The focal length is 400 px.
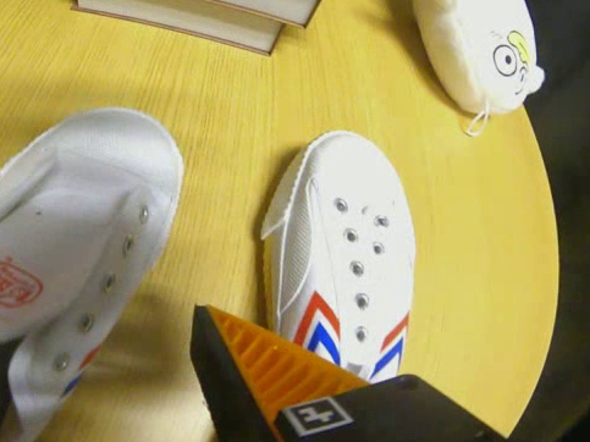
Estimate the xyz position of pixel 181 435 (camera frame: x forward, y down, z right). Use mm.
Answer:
(182, 133, -44)

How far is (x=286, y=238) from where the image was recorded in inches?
7.90

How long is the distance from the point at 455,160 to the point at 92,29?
1.043 ft

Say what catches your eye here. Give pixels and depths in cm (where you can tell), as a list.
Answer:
- white plush toy [475, 31]
- round wooden table [176, 110]: 23.8 cm

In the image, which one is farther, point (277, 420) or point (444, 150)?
point (444, 150)

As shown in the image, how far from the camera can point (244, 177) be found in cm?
24.1

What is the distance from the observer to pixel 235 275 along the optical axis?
219mm

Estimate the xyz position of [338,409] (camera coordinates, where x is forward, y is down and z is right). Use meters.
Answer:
(0.086, 0.050, 0.016)

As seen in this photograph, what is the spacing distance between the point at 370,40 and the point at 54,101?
0.297 metres

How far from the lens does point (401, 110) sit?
12.73 inches

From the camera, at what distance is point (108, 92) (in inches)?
8.78

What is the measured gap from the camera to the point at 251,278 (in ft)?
0.727

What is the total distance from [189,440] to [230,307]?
3.49 inches

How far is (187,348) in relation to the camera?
0.644 ft

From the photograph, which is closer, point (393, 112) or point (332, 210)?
point (332, 210)

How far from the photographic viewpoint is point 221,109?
0.251 metres

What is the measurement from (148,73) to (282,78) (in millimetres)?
101

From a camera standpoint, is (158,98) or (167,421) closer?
(167,421)
